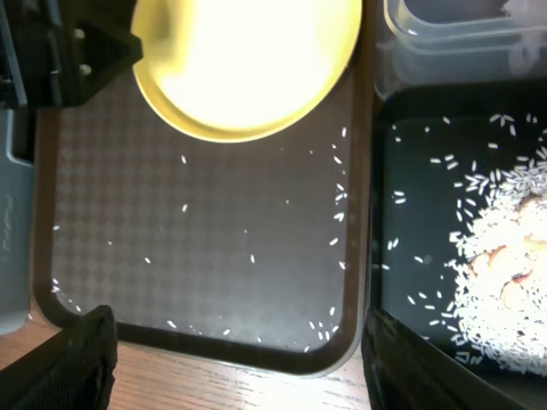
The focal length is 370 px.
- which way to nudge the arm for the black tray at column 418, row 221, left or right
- right
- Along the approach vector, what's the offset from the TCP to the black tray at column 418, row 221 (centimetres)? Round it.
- approximately 16 cm
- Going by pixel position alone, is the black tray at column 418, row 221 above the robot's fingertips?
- yes
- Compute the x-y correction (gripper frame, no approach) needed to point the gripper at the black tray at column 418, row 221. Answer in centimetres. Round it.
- right 13 cm / down 5 cm
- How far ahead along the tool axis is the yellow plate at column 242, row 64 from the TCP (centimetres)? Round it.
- approximately 25 cm
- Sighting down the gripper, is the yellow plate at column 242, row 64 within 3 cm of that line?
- no
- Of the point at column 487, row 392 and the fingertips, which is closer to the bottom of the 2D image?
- the point at column 487, row 392
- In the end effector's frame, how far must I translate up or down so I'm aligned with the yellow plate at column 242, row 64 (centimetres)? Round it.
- up 5 cm
